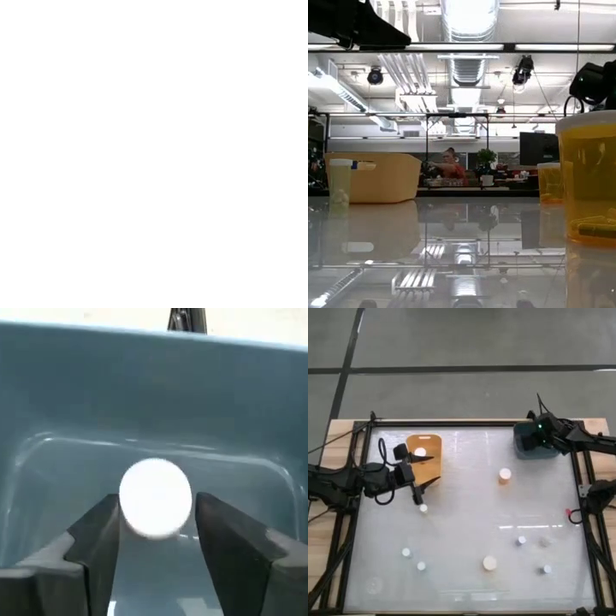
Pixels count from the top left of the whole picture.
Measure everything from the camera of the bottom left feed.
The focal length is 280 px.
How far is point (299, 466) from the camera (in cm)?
15.5
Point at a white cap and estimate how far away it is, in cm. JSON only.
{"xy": [156, 498], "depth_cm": 10.3}
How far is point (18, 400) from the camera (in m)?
0.14
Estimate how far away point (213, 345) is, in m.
0.11
